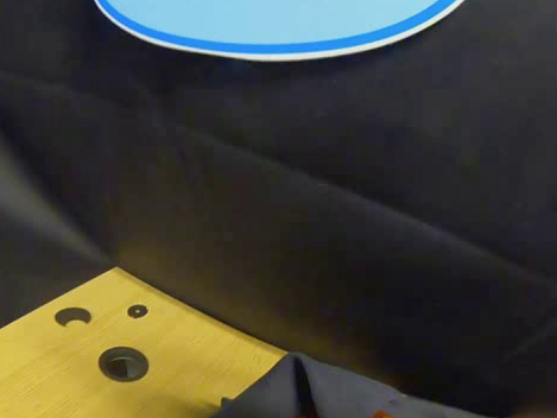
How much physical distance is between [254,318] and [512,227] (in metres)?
0.270

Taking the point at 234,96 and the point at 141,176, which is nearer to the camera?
the point at 234,96

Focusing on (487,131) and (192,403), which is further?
(192,403)

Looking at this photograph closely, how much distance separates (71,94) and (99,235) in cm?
20.3

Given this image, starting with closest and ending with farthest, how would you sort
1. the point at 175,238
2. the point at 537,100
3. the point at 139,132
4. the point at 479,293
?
the point at 537,100
the point at 479,293
the point at 139,132
the point at 175,238

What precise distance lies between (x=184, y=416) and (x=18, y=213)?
0.392m

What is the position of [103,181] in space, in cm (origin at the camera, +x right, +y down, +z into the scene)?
(-17.8, -3.5, 35.8)

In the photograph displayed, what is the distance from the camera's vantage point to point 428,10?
0.154 m

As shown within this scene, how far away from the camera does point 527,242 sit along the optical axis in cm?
19.4

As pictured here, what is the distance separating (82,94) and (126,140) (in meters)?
0.074

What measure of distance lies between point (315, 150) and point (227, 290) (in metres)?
0.202

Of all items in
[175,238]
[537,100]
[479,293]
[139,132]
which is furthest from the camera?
[175,238]

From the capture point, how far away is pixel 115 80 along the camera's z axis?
0.910 feet

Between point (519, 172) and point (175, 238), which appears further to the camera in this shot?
point (175, 238)

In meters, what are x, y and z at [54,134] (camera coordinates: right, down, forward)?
(-0.248, -0.095, 0.358)

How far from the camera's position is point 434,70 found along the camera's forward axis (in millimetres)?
174

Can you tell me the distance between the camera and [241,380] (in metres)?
0.362

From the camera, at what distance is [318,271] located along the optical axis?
0.944 feet

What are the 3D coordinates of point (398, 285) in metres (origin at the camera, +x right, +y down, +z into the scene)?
(0.086, 0.063, 0.259)

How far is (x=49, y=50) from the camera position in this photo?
29.9cm

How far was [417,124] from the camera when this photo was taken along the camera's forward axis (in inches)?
7.60

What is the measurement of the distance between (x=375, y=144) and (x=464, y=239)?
87mm

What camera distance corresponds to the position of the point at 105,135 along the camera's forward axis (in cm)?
31.8
